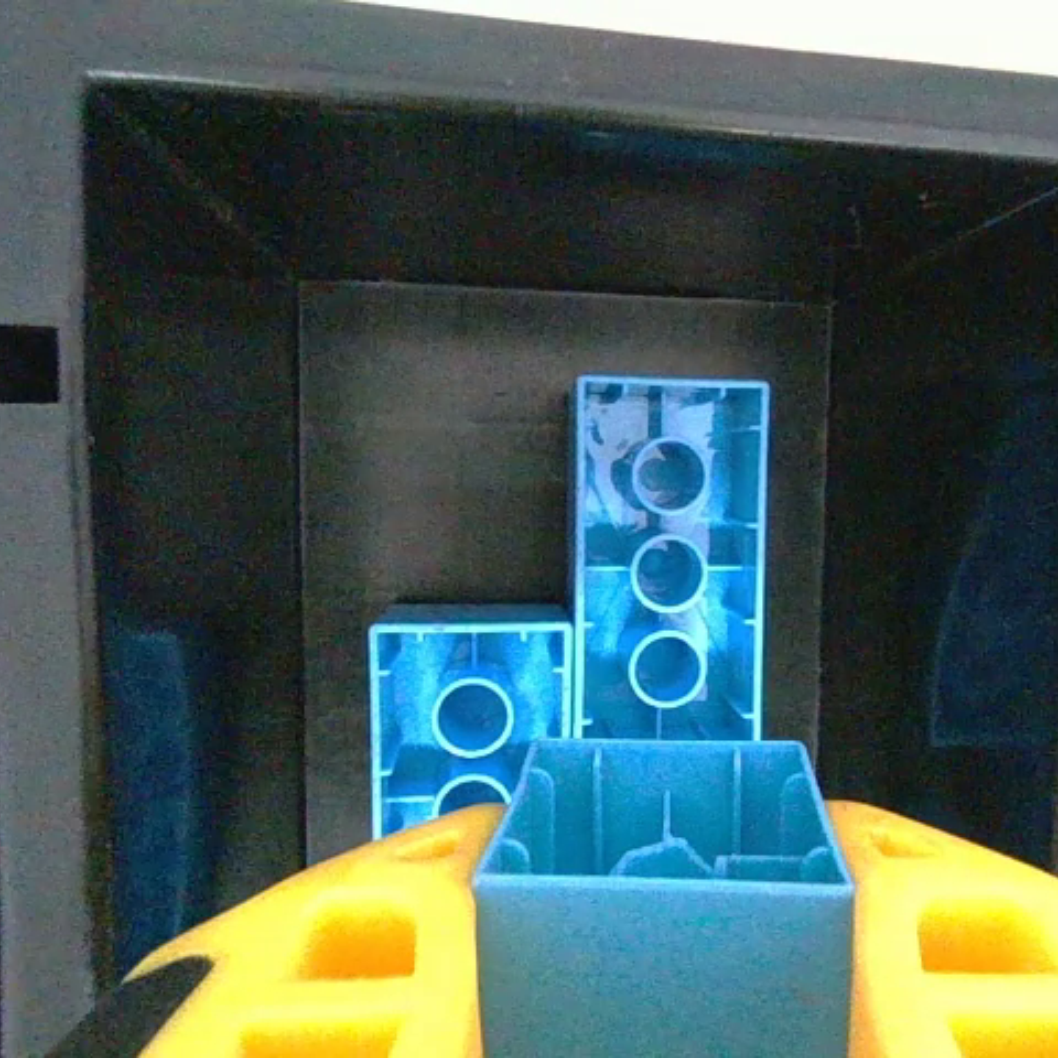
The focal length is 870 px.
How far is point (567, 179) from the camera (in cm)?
10.2
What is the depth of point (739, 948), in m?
0.064
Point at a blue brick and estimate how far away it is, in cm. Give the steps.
Pixel: (666, 450)
Endpoints: (573, 558), (762, 559)
Apparent size = √((762 − 573)² + (559 − 558)²) = 189 px
Real size ≈ 3.1 cm
Distance = focal length × real size / apparent size = 870 × 3.1 / 189 = 14.3 cm
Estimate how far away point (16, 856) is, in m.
0.081
